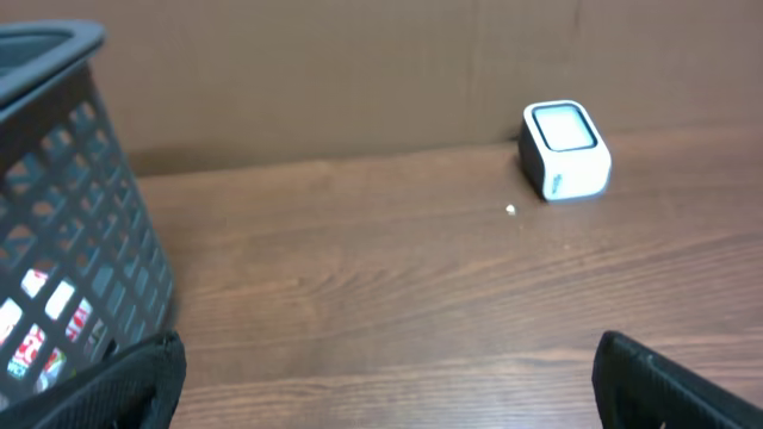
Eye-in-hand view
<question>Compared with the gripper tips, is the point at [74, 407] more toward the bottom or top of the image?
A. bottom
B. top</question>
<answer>A.</answer>
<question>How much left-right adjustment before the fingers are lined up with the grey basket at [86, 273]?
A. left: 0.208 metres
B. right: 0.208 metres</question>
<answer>A.</answer>
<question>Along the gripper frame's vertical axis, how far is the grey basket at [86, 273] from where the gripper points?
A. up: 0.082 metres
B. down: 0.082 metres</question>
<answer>B.</answer>
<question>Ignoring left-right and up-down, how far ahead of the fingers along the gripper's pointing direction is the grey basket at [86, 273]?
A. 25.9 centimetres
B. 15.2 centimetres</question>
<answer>B.</answer>
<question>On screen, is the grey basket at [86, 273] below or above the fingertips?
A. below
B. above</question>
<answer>B.</answer>
